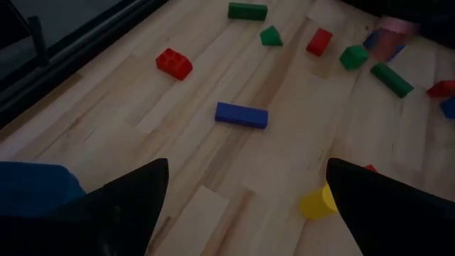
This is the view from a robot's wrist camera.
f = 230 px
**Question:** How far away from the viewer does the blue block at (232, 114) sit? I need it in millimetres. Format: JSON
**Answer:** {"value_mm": 327}

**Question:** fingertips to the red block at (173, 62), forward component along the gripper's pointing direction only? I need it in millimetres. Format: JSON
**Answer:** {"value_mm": 271}

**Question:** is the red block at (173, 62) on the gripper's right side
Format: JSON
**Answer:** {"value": false}

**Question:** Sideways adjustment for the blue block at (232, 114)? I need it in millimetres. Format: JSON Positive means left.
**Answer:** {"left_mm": 6}

